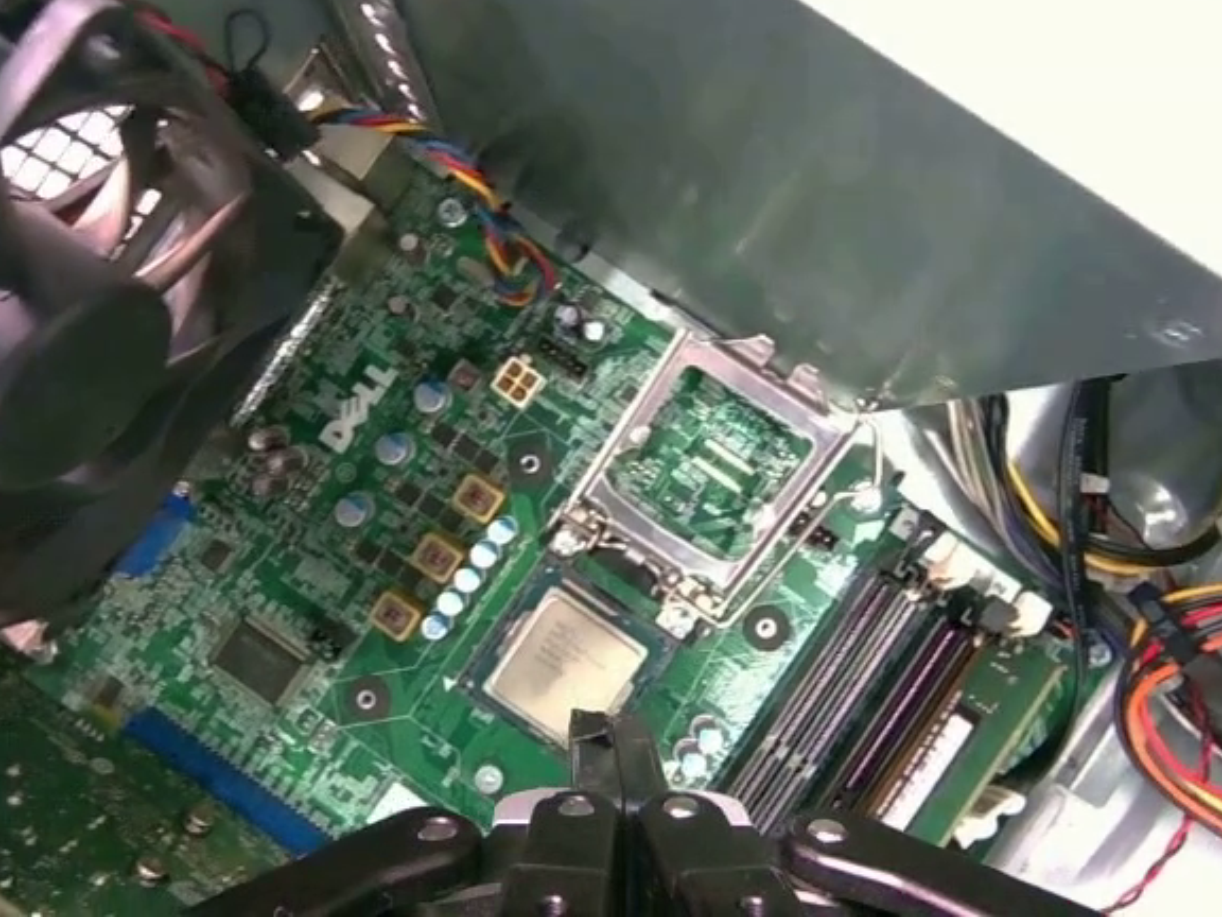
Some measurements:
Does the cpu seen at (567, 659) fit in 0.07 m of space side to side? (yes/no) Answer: yes
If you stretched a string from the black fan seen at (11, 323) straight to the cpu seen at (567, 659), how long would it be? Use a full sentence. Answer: Going straight from the black fan seen at (11, 323) to the cpu seen at (567, 659) covers 14.8 cm.
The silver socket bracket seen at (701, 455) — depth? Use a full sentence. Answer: The silver socket bracket seen at (701, 455) appears at a camera distance of 22.2 cm.
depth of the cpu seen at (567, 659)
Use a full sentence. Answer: The range from the camera to the cpu seen at (567, 659) is 21.5 cm.
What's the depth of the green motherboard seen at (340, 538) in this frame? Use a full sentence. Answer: The green motherboard seen at (340, 538) appears at a camera distance of 22.2 cm.
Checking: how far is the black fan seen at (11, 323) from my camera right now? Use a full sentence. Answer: The black fan seen at (11, 323) is at a depth of 11.0 cm.
